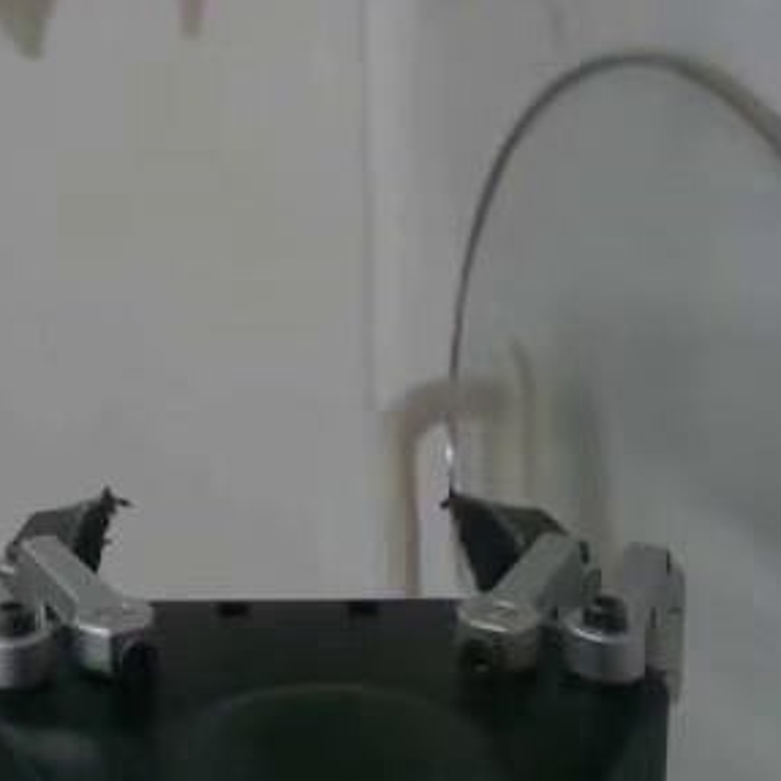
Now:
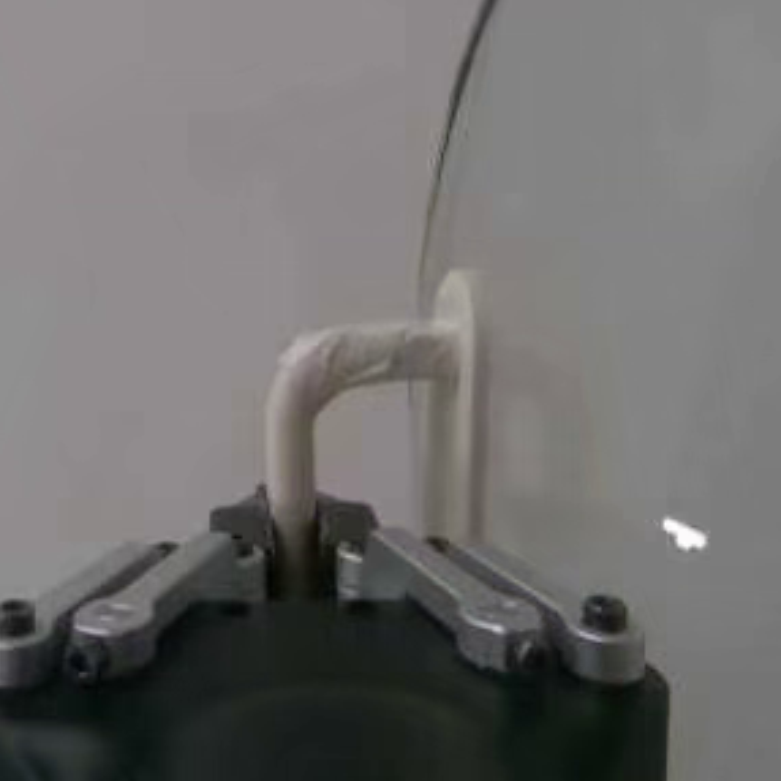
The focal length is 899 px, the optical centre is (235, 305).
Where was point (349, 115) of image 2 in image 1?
out of view
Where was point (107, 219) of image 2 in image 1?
out of view
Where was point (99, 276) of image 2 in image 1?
out of view
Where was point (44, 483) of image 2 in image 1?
out of view
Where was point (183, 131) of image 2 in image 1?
out of view
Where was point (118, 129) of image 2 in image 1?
out of view
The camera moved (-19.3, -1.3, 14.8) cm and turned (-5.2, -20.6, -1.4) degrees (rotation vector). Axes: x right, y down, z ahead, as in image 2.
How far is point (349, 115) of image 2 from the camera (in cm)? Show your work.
Same point in image 1: out of view, so can't triangulate
Estimated depth ≈ 47.5 cm
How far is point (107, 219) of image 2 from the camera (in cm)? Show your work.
Same point in image 1: out of view, so can't triangulate
Estimated depth ≈ 52.4 cm
